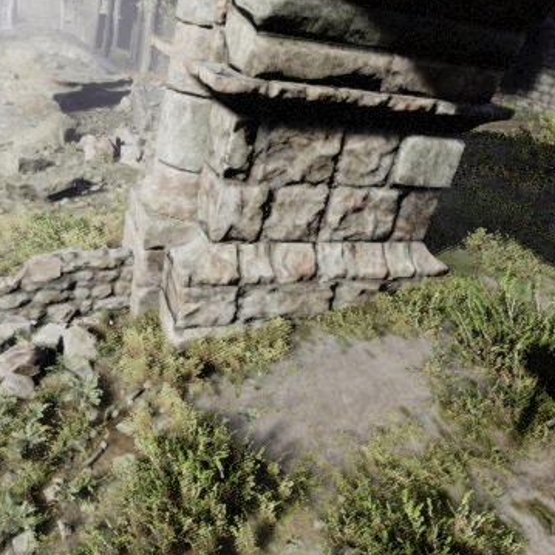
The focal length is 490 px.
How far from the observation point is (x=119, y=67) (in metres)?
28.0

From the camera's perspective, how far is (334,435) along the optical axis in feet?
13.5

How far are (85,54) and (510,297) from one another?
2413 centimetres

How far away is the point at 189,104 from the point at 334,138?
54.3 inches

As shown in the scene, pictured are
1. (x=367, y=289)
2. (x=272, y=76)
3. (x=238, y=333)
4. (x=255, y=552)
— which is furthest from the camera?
(x=367, y=289)

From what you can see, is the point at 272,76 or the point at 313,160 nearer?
the point at 272,76

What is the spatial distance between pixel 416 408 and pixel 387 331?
91 centimetres

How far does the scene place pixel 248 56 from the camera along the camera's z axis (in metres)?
3.59

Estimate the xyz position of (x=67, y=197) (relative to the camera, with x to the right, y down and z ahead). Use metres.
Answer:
(-3.64, -1.38, 8.04)

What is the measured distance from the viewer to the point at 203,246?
4.61 m

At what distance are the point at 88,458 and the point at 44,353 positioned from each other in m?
1.17

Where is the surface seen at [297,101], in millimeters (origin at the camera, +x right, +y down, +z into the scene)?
(162, -1455, 3959)

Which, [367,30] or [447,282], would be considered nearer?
[367,30]

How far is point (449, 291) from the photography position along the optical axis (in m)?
5.61

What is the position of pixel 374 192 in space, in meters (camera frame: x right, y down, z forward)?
(0.95, -0.88, 5.06)

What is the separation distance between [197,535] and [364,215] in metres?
3.23

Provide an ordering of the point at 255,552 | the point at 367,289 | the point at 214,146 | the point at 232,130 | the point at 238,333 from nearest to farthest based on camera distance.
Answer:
the point at 255,552
the point at 232,130
the point at 214,146
the point at 238,333
the point at 367,289

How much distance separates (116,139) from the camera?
10400 mm

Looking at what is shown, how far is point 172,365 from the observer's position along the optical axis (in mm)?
4546

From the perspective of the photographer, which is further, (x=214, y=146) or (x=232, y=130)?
(x=214, y=146)

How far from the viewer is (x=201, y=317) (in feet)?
15.5

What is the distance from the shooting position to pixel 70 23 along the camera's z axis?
48666 millimetres

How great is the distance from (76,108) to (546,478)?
15122 mm
